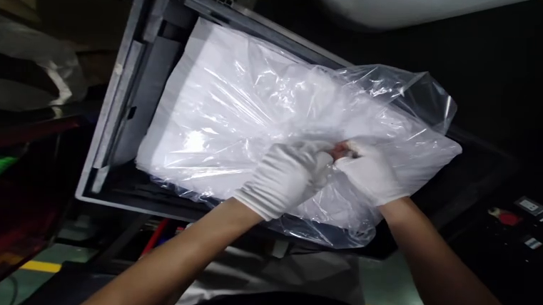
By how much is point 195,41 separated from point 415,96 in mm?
291

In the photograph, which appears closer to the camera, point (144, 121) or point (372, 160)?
point (372, 160)

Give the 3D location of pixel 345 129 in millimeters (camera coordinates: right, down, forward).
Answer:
(121, -49, 360)

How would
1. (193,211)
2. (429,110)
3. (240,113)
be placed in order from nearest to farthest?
(429,110), (240,113), (193,211)

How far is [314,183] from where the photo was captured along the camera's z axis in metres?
0.29

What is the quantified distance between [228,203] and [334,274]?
1.085 feet

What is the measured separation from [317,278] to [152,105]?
0.48m

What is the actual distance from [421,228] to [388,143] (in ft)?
0.60

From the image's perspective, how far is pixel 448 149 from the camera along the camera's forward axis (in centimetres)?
35.8

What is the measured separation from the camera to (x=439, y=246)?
0.787 ft

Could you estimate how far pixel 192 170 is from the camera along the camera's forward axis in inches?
15.73

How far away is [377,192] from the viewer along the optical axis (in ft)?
0.89

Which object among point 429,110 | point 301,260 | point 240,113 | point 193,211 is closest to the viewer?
point 429,110

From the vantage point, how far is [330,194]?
1.160 feet

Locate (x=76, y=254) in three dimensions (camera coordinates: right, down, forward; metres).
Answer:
(-1.218, 0.876, 1.787)

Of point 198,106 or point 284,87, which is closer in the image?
point 284,87

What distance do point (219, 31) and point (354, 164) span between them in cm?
27.7

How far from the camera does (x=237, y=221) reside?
27.0 cm

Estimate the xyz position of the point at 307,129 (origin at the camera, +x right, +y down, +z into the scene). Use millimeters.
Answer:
(55, -45, 340)

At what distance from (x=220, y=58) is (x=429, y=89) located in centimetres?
26.6

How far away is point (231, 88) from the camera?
0.33 metres

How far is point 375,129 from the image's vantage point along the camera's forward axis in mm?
348
